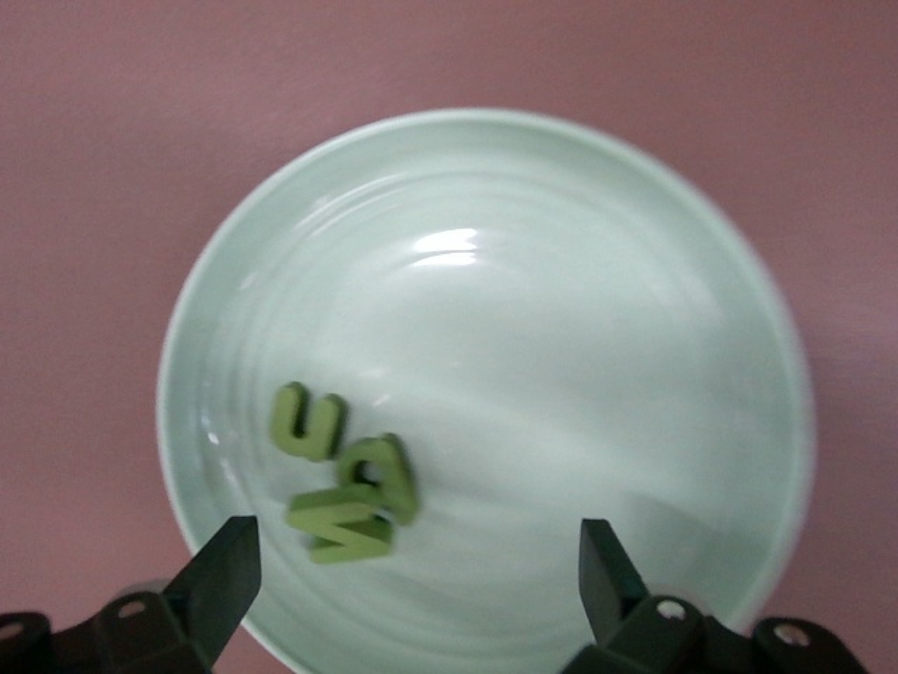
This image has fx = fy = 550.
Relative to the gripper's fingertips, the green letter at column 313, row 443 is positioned four centimetres to the left, three centimetres up and three centimetres forward.
